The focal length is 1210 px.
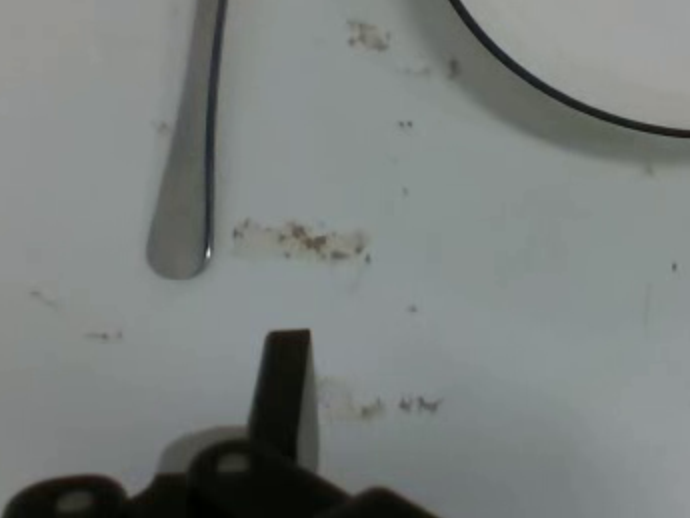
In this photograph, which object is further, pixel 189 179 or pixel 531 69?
pixel 189 179

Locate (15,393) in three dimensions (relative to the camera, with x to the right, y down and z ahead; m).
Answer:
(-0.105, 0.043, 0.393)

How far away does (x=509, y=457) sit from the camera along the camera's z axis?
360mm

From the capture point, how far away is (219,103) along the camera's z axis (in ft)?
1.32

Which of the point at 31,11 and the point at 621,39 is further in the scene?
the point at 31,11

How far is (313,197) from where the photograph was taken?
0.39 meters

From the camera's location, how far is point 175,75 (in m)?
0.41

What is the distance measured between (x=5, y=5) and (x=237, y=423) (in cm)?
17.2

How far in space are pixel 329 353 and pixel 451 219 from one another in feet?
0.19

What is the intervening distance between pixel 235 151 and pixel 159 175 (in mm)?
27

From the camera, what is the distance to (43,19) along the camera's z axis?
0.42 m

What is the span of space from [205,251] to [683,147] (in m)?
0.15

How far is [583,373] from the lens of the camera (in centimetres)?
36.2

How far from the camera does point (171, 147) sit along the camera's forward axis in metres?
0.40

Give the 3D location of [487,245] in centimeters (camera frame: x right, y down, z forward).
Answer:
(4.4, -0.4, 37.6)

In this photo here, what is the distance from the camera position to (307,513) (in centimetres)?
12.4

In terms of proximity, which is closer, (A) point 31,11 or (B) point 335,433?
(B) point 335,433

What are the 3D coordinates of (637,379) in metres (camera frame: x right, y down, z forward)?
(0.087, 0.036, 0.359)

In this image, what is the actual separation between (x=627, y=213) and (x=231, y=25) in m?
0.15

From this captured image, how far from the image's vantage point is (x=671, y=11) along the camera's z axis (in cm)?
37.5
